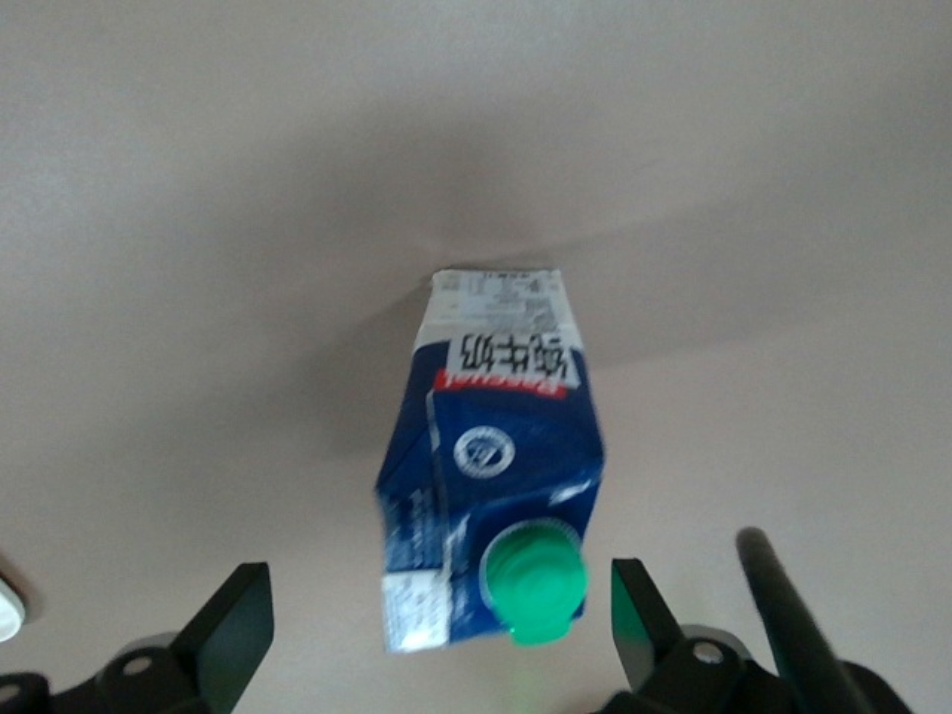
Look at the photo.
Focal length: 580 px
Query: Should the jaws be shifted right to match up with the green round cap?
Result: yep
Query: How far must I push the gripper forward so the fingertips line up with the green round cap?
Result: 0.6 centimeters from the fingertips.
